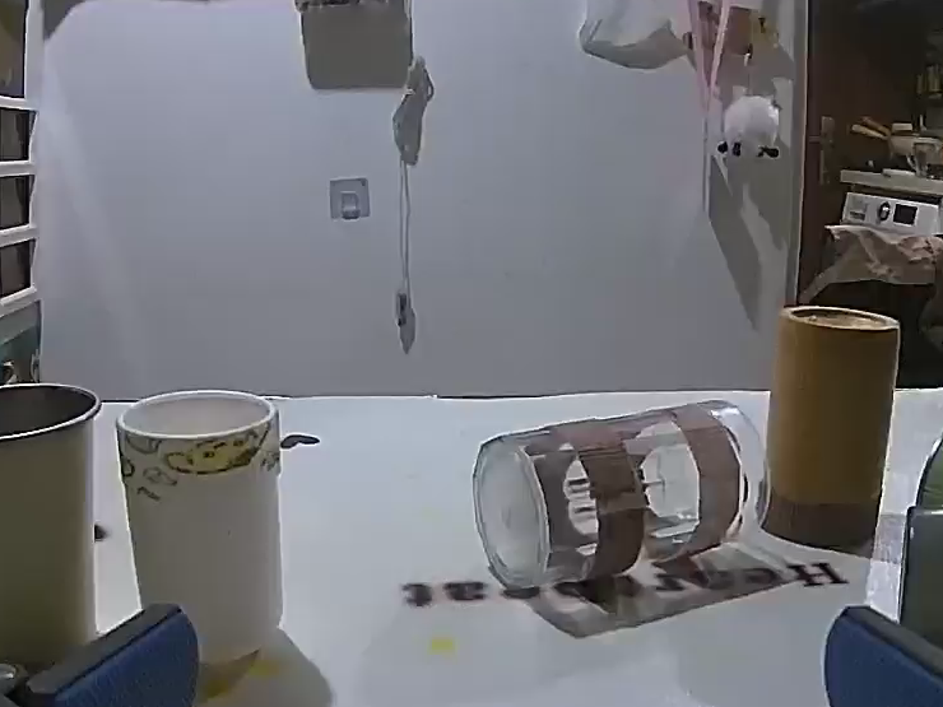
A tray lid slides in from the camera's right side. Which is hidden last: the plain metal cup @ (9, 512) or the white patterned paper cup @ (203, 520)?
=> The plain metal cup
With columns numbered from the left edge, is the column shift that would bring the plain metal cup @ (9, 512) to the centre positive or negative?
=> Positive
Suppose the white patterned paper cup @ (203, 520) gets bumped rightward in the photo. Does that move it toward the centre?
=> Yes
